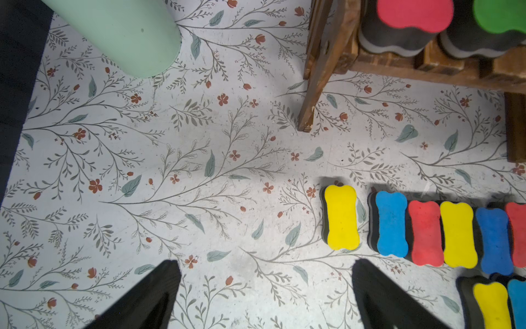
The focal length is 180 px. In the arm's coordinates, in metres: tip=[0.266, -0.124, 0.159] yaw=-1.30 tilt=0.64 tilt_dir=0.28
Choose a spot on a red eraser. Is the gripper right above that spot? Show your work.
Red eraser: pixel (414, 12)
Going straight down, the gripper lands at: (263, 226)
Offset right in the image ≈ 0.076 m
Offset up in the image ≈ 0.119 m
Image right, in the arm's axes = (cos(yaw), sin(yaw)) = (cos(-1.30), sin(-1.30)) = (0.267, -0.964)
Image up, in the arm's axes = (-sin(yaw), cos(yaw)) = (0.964, 0.267)
Move = offset right * image right + offset up * image up = 0.076 * (0.267, -0.964) + 0.119 * (0.964, 0.267) = (0.135, -0.041) m
Goal = tip + move = (0.266, -0.124) + (0.135, -0.041) = (0.401, -0.165) m
Length of the move = sqrt(0.135^2 + (-0.041)^2) = 0.141 m
Lined up (within 0.02 m)? 0.141 >= 0.02, so no
